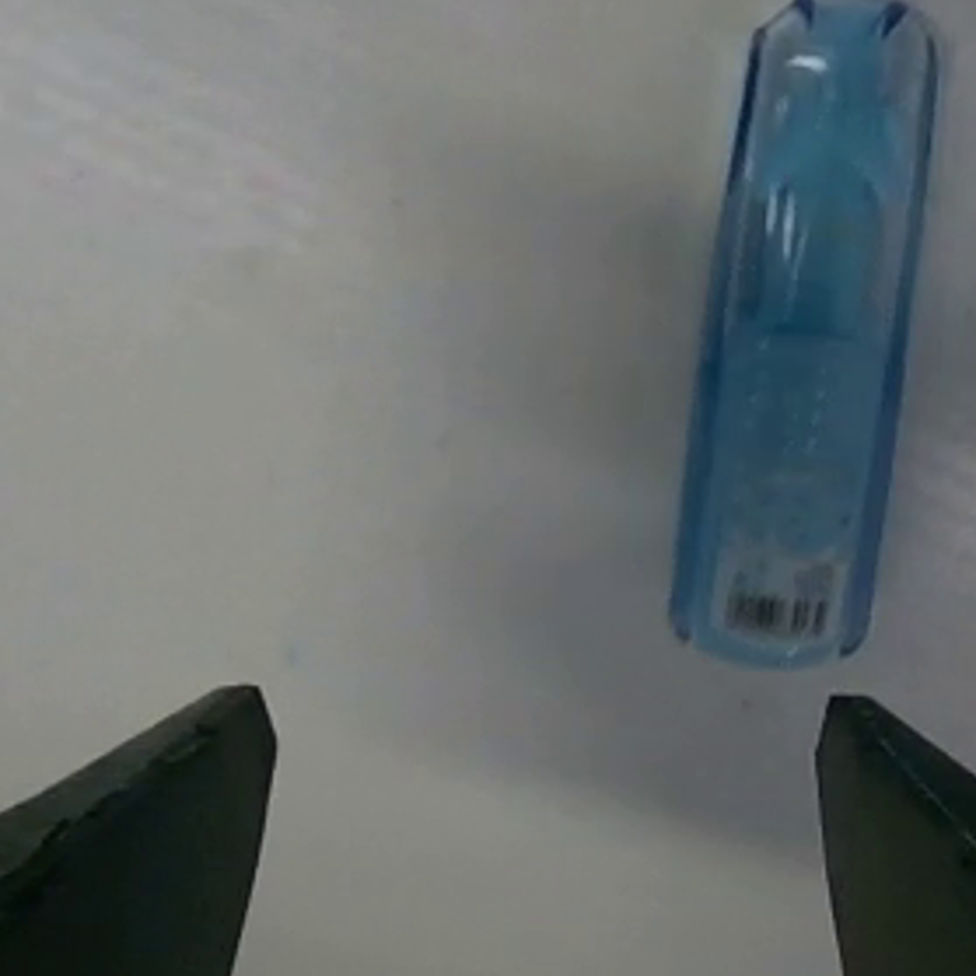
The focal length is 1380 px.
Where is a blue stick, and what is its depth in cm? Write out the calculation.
Pixel: (809, 372)
Endpoints: (709, 315), (904, 339)
Span in the image = sqrt((904 - 709)^2 + (339 - 315)^2) = 196 px
Actual span: about 2.3 cm
Depth = focal length * actual span / span in the image = 1380 * 2.3 / 196 = 16.2 cm
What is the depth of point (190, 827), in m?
0.124
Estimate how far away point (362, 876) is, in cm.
23.0
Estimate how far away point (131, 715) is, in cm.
21.5
